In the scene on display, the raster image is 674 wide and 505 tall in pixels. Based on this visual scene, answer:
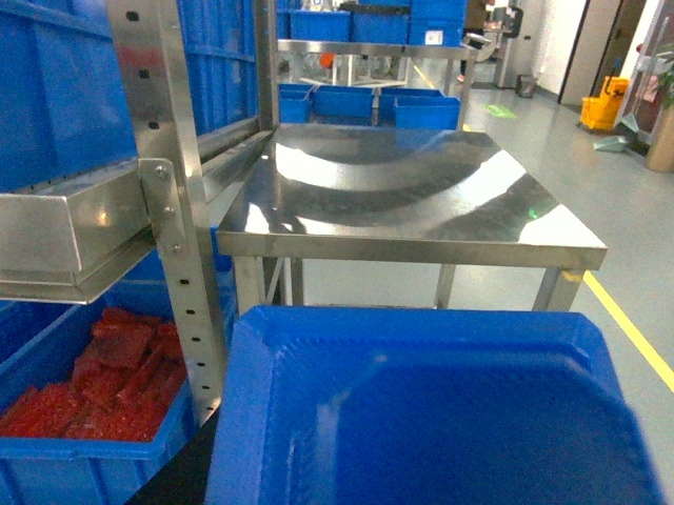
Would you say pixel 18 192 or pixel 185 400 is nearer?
pixel 18 192

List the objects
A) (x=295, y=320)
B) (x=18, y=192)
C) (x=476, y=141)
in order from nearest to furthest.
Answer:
(x=295, y=320) < (x=18, y=192) < (x=476, y=141)

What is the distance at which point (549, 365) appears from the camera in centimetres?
10.2

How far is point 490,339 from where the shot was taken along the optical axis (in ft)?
0.355

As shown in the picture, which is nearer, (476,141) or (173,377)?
(173,377)

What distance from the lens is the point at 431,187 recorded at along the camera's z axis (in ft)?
2.524

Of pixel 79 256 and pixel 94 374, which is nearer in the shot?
pixel 79 256

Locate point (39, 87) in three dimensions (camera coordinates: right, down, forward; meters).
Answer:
(-0.315, -0.181, 0.433)

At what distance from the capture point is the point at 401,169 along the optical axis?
33.27 inches

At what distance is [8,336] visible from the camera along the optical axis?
931 mm

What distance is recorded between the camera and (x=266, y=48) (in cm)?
97.2

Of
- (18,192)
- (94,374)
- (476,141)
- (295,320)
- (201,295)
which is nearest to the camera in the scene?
(295,320)

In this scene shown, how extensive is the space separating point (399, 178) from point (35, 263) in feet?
1.969

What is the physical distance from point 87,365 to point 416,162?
788 millimetres

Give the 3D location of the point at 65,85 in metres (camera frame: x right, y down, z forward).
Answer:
(-0.312, -0.199, 0.469)

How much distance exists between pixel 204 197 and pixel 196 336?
196 millimetres

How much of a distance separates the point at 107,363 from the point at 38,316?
30.9 centimetres

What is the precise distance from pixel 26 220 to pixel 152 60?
186 mm

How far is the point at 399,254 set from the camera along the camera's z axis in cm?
59.9

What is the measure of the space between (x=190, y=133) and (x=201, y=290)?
0.196m

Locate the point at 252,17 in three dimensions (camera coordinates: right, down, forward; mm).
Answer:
(-218, -568, 969)

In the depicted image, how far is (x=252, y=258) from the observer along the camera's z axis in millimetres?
608

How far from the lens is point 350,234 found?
59.8cm
